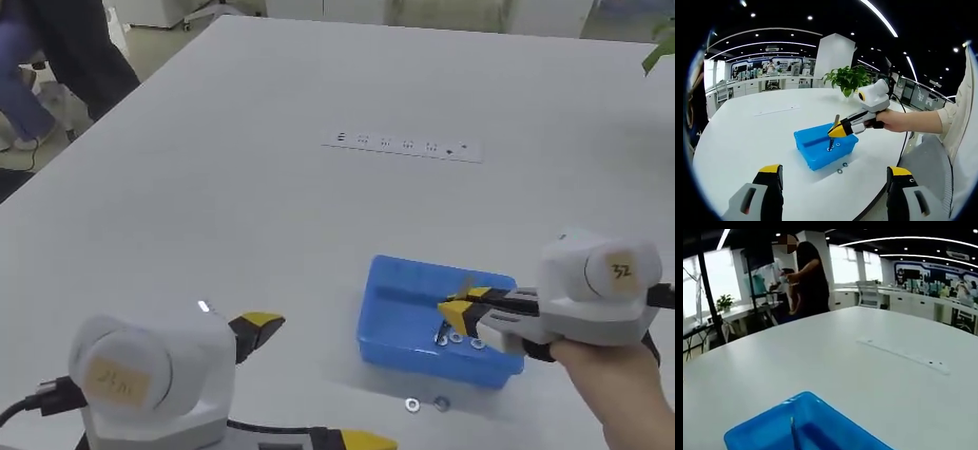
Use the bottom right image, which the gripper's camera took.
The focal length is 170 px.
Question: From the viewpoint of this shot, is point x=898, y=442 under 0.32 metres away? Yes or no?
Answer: yes

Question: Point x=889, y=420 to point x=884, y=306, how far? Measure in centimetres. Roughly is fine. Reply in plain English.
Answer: The direct distance between point x=889, y=420 and point x=884, y=306 works out to 282 centimetres.

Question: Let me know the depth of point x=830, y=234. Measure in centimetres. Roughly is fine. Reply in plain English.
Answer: Point x=830, y=234 sits 413 centimetres from the camera.

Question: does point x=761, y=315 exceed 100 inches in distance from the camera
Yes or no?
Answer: no

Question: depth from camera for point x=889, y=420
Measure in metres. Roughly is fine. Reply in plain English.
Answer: Looking through the camera, point x=889, y=420 is about 0.21 metres away.

